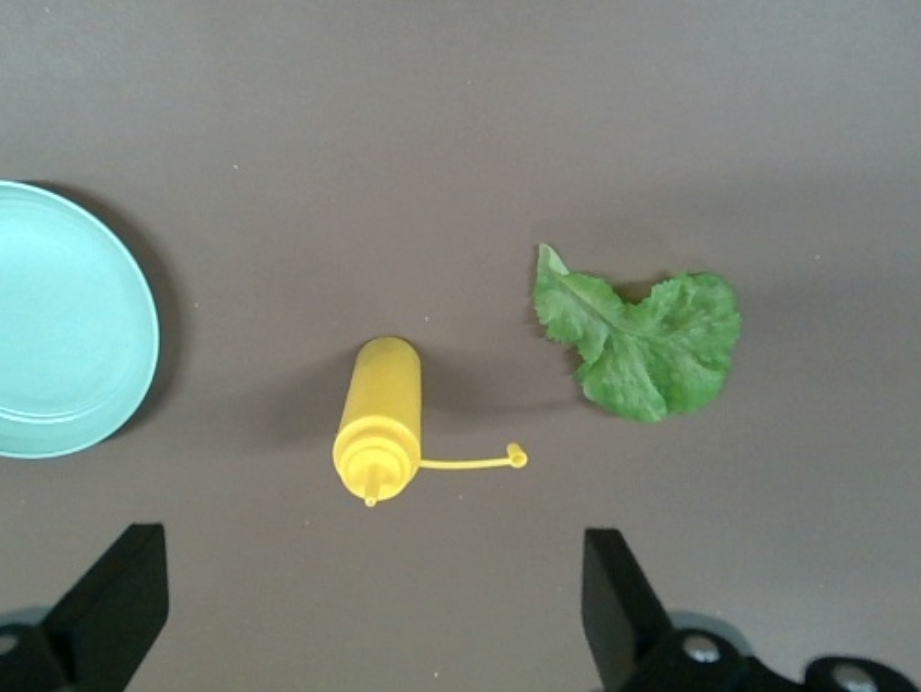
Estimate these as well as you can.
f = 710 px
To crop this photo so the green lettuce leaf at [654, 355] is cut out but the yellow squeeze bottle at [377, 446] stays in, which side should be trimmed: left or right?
right
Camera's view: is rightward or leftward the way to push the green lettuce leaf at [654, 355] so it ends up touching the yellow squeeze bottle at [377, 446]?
leftward
